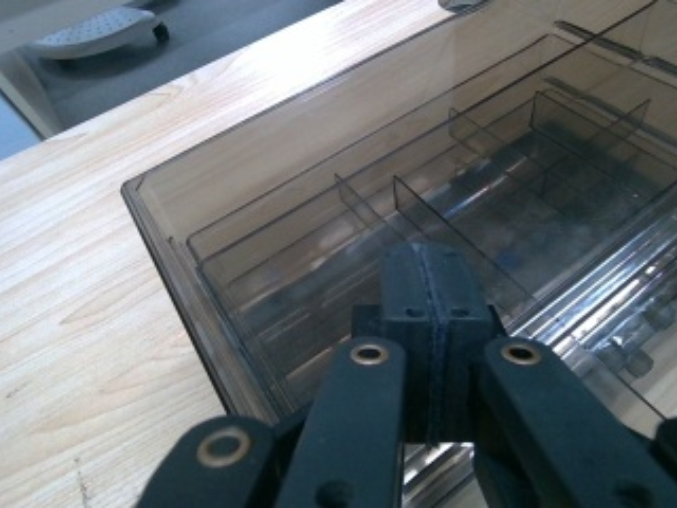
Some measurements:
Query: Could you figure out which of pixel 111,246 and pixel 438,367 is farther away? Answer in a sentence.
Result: I think pixel 111,246.
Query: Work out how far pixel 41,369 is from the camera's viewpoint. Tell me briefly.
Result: About 0.396 meters.
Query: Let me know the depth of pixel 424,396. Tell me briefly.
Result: Roughly 0.082 meters.
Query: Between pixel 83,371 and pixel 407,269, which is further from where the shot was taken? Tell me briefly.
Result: Farther: pixel 83,371
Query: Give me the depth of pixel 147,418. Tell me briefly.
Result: 0.313 meters or so.
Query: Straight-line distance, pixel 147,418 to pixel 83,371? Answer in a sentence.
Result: The distance is about 0.094 meters.
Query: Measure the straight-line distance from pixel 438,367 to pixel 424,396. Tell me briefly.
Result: ~0.006 meters
